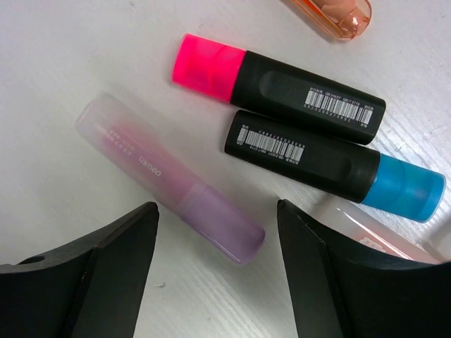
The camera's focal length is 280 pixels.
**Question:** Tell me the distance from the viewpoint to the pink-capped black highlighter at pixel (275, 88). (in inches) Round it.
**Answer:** 5 in

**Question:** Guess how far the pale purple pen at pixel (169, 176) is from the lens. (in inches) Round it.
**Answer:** 6 in

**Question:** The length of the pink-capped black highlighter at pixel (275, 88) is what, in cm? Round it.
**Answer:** 10 cm

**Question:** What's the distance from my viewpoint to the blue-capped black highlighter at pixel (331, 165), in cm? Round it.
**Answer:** 13 cm

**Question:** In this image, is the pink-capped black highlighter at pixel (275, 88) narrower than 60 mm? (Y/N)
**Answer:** Y

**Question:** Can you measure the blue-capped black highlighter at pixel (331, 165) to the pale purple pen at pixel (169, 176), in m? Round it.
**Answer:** 0.08 m

